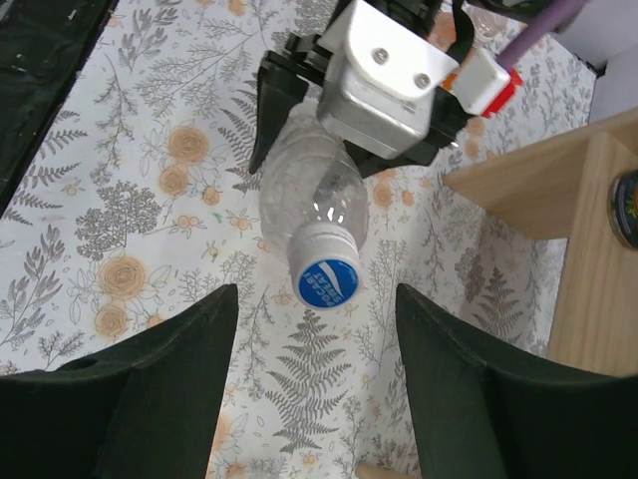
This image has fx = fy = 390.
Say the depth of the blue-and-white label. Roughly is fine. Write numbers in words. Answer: six inches
